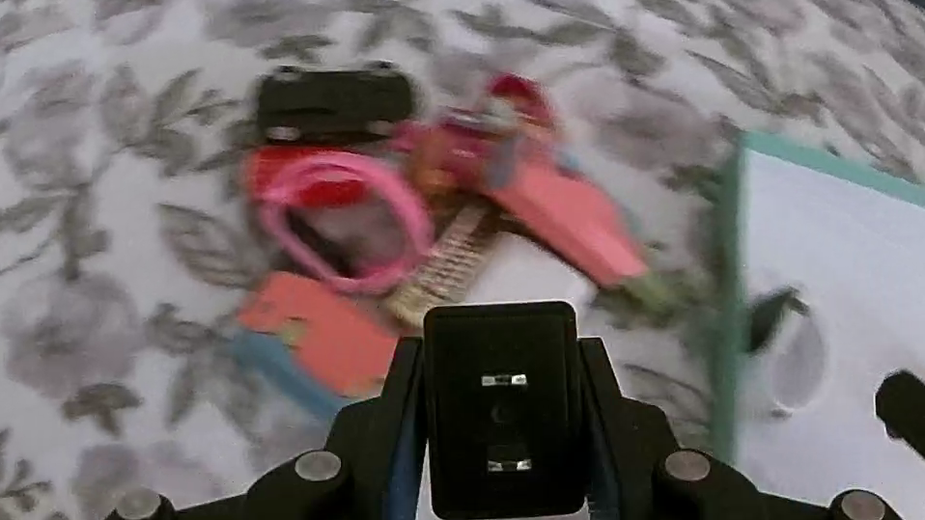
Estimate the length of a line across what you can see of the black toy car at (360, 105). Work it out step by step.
Real span: about 7.2 cm
Edge pixels: (255, 109), (417, 103)
Apparent span = sqrt((417 - 255)^2 + (109 - 103)^2) = 162 px
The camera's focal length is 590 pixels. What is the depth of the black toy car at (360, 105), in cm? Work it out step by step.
Distance from the camera = focal length * real span / apparent span = 590 * 7.2 / 162 = 26.2 cm
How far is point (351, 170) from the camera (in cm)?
21.3
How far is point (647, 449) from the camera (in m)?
0.083
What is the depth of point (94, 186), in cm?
23.4
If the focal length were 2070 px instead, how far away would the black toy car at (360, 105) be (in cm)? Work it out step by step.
Distance from the camera = focal length * real span / apparent span = 2070 * 7.2 / 162 = 92.0 cm
